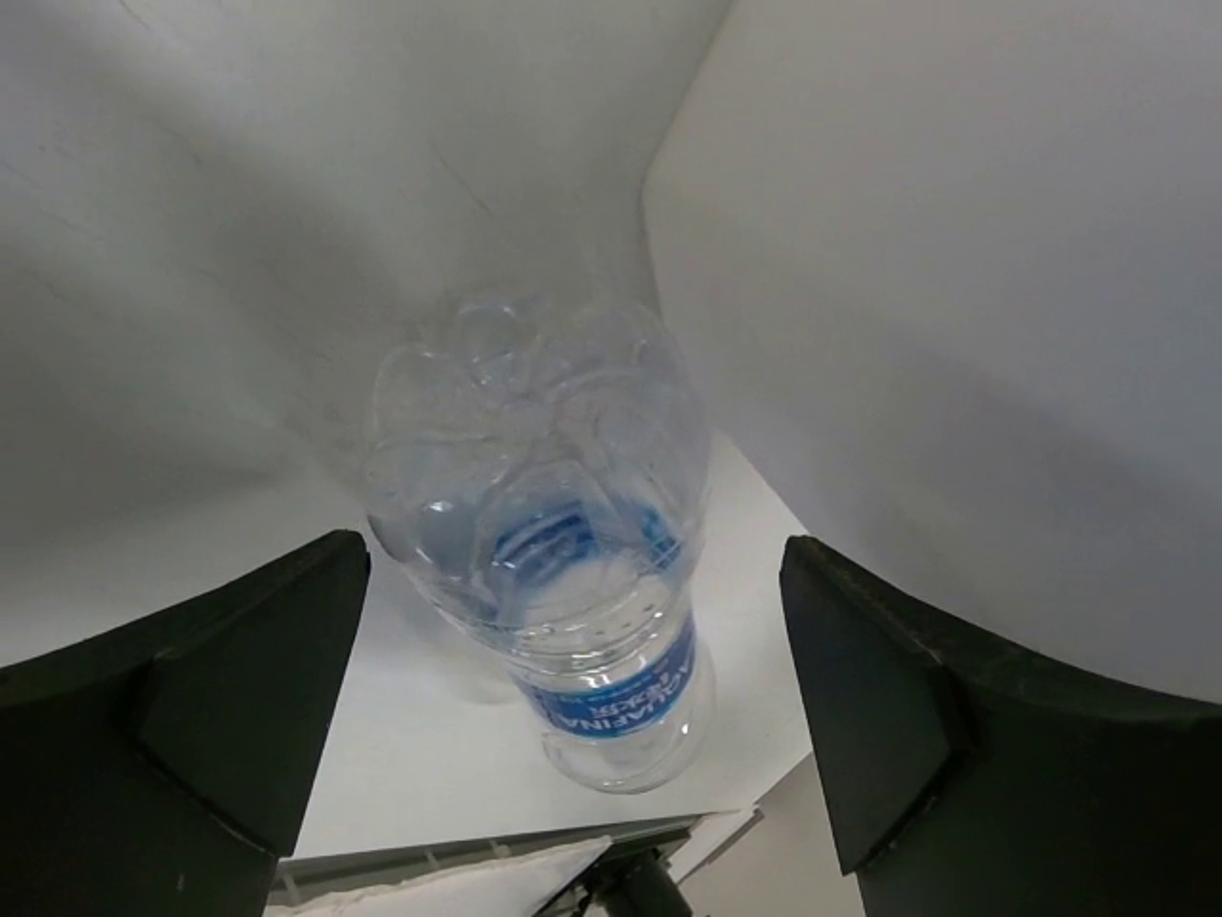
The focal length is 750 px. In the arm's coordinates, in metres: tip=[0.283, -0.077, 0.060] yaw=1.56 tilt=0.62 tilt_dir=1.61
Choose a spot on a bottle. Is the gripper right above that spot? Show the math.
Bottle: pixel (537, 467)
Spot straight below the gripper: (466, 424)
Gap right in the image ≈ 0.012 m
Gap up in the image ≈ -0.015 m
Image right, in the arm's axes = (cos(yaw), sin(yaw)) = (cos(1.56), sin(1.56)) = (0.011, 1.000)
Image up, in the arm's axes = (-sin(yaw), cos(yaw)) = (-1.000, 0.011)
Move = gap right * image right + gap up * image up = 0.012 * (0.011, 1.000) + (-0.015) * (-1.000, 0.011) = (0.015, 0.012) m
Target = tip + move = (0.283, -0.077) + (0.015, 0.012) = (0.298, -0.065) m
Length of the move = sqrt(0.015^2 + 0.012^2) = 0.019 m
Lined up (within 0.02 m)? 0.019 < 0.02, so yes
